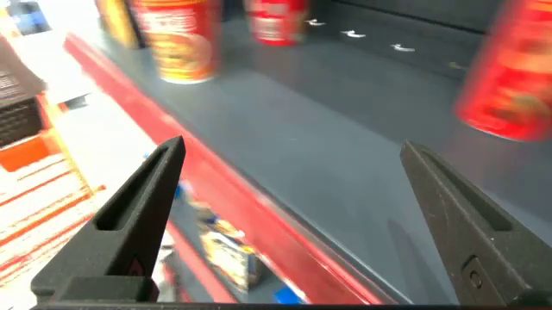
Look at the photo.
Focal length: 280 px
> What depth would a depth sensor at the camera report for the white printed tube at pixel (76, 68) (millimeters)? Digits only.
No white printed tube in this image
> How far does the camera sit from the shelf board at pixel (328, 146) (millimeters)? Digits only.
242
